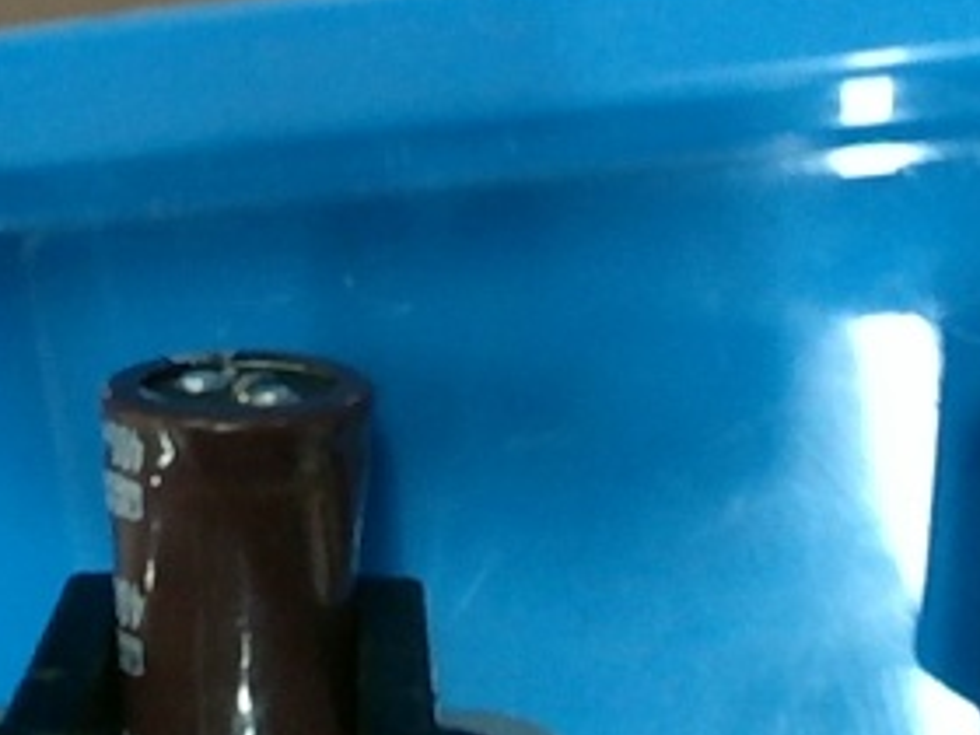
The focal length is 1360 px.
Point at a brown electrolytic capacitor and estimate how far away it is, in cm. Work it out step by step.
Position in the image: (232, 666)
Endpoints: (120, 668), (355, 668)
Size in pixels = 355 - 120 = 235 px
Actual size ~ 2.5 cm
Distance from the camera = focal length * actual size / size in pixels = 1360 * 2.5 / 235 = 14.5 cm
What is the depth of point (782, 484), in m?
0.159
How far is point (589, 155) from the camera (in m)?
0.153
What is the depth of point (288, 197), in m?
0.164
